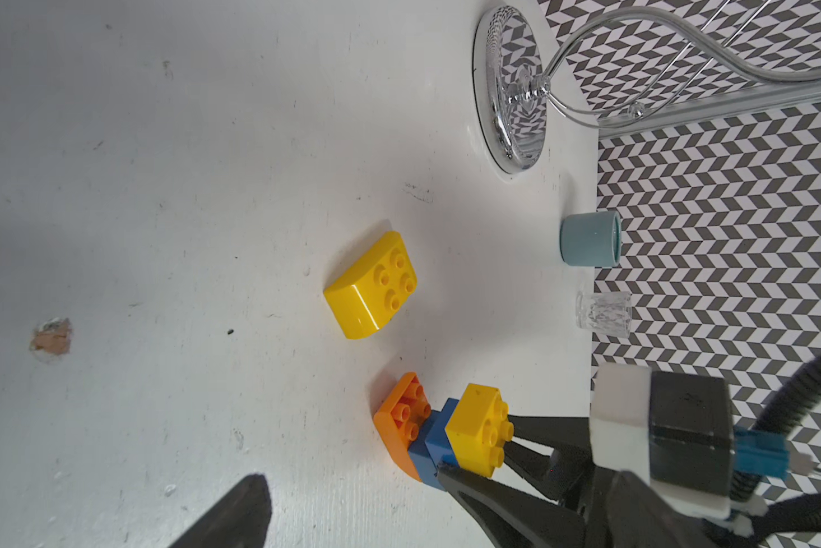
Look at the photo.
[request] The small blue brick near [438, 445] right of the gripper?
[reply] Yep
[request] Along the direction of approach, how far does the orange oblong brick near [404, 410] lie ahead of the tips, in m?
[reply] 0.115 m
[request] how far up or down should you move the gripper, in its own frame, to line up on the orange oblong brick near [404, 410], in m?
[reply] Down by 0.100 m
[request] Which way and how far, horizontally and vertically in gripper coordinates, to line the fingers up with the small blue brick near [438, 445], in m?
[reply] Right by 0.014 m; down by 0.105 m
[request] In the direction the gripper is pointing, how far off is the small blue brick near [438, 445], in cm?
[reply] 9.4 cm
